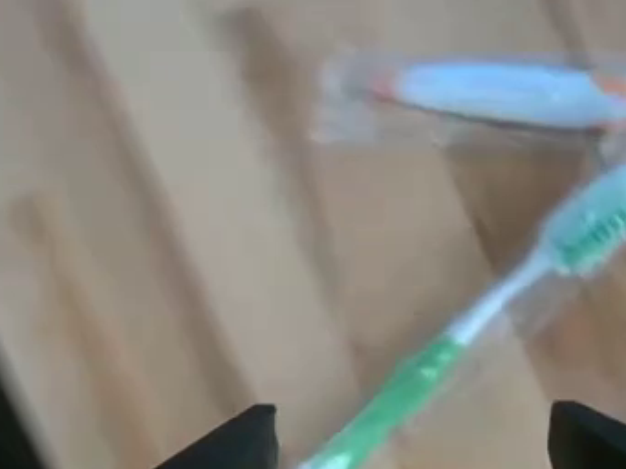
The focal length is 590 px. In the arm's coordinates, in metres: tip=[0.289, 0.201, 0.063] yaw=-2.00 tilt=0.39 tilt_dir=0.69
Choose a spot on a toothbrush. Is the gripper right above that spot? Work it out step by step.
Toothbrush: at (601, 215)
Going straight down, the gripper lands at: (480, 347)
Gap right in the picture ≈ 0.028 m
Gap up in the picture ≈ 0.037 m
Picture right, in the arm's axes = (cos(yaw), sin(yaw)) = (cos(-2.00), sin(-2.00)) = (-0.416, -0.909)
Picture up, in the arm's axes = (-sin(yaw), cos(yaw)) = (0.909, -0.416)
Move = gap right × picture right + gap up × picture up = 0.028 × (-0.416, -0.909) + 0.037 × (0.909, -0.416) = (0.022, -0.041) m
New position = tip + move = (0.289, 0.201) + (0.022, -0.041) = (0.311, 0.160) m
Distance to move = √(0.022² + (-0.041)²) = 0.047 m
Lined up (within 0.02 m)? 0.047 ≥ 0.02, so no
